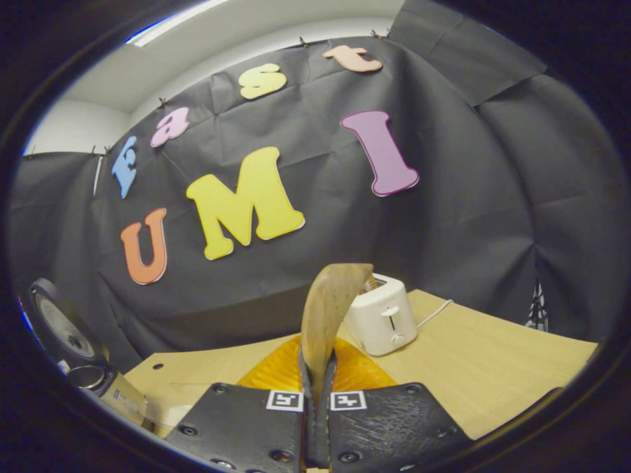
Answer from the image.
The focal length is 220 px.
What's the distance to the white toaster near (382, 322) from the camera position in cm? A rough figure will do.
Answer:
36
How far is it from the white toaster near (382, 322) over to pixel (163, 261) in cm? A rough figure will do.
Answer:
73
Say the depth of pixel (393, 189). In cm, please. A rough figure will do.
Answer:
55
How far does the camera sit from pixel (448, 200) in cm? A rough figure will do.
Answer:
55
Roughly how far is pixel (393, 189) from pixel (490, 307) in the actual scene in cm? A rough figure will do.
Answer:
60
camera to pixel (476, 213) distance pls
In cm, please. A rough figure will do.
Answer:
54
